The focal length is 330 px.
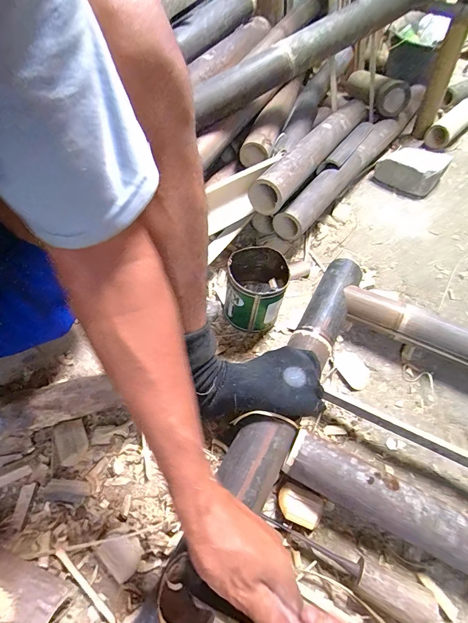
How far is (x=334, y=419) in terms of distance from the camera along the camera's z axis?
498 millimetres

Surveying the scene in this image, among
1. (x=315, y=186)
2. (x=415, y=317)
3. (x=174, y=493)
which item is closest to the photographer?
(x=174, y=493)

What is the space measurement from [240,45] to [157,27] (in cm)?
82.6

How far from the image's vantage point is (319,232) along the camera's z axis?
73.9cm

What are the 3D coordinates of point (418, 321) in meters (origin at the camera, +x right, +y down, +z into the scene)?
(0.294, 0.017, 0.526)

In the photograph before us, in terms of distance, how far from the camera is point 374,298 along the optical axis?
1.816ft

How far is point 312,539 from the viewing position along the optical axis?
0.409 meters

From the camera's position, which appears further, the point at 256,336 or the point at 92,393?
the point at 256,336

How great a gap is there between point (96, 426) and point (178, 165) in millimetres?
391

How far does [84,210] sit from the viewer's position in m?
0.215

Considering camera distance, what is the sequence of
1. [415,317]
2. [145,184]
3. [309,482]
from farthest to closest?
1. [415,317]
2. [309,482]
3. [145,184]

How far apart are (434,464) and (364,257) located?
0.406 metres

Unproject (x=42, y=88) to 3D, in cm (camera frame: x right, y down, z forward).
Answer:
(-9.5, -11.0, 16.3)

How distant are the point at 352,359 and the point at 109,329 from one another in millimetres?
422

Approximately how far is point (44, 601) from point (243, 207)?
85.9 cm

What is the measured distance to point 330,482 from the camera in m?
0.395

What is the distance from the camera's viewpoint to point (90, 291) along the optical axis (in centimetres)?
26.9

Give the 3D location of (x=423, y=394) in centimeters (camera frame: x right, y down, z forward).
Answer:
(30.3, 13.2, 52.6)

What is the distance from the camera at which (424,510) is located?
0.377 m

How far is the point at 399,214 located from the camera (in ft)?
2.583

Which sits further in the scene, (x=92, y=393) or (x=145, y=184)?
(x=92, y=393)

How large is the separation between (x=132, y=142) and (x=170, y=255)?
0.123 metres

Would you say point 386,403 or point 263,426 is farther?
point 386,403
